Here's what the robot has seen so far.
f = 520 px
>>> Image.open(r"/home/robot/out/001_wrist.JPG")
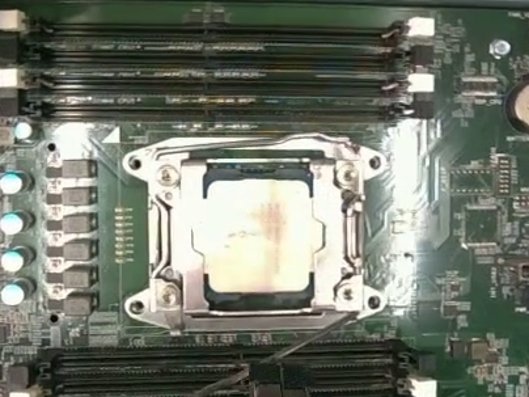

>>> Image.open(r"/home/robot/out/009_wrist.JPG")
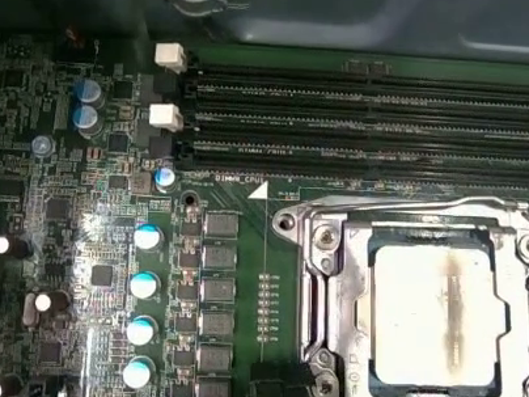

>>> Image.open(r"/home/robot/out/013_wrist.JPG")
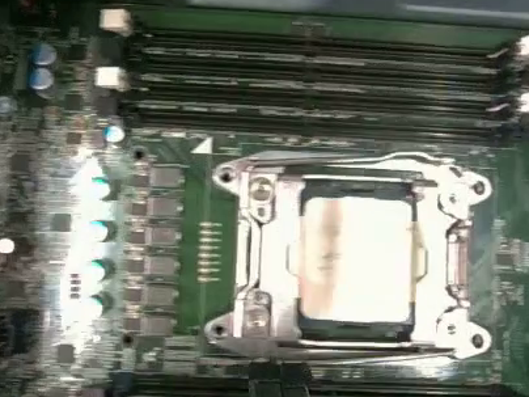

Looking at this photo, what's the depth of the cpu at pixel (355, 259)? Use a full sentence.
The estimated depth of the cpu at pixel (355, 259) from the camera is 18.6 centimetres.

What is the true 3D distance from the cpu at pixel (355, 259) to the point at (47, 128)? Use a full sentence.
The cpu at pixel (355, 259) and the point at (47, 128) sit about 12.2 centimetres from each other.

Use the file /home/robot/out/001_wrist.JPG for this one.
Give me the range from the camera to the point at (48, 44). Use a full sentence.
The depth of the point at (48, 44) is 19.1 centimetres.

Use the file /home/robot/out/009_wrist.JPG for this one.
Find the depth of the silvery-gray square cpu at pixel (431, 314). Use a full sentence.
From where the picture was taken, the silvery-gray square cpu at pixel (431, 314) is about 16.8 centimetres away.

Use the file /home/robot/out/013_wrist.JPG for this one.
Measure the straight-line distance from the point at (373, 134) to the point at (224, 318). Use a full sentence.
The distance of the point at (373, 134) from the point at (224, 318) is about 8.8 centimetres.

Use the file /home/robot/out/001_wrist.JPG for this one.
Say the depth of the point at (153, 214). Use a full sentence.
From where the picture was taken, the point at (153, 214) is about 20.0 centimetres away.

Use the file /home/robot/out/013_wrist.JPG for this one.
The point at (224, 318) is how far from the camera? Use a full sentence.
The camera sees the point at (224, 318) at a depth of 18.8 centimetres.

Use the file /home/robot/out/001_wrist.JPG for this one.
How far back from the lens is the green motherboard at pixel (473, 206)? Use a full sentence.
In camera coordinates, the green motherboard at pixel (473, 206) has a depth of 21.8 centimetres.

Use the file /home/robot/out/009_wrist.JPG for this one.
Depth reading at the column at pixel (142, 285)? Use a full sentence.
In camera coordinates, the column at pixel (142, 285) has a depth of 16.0 centimetres.

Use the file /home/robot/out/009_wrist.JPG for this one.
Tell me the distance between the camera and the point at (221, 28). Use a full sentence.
Relative to the camera, the point at (221, 28) sits at a depth of 18.0 centimetres.

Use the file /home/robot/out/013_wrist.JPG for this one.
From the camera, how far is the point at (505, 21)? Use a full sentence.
The distance from the camera to the point at (505, 21) is 20.0 centimetres.

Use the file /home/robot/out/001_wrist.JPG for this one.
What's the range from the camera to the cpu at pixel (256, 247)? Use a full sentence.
From the look of it, the cpu at pixel (256, 247) is 20.0 centimetres from the camera.

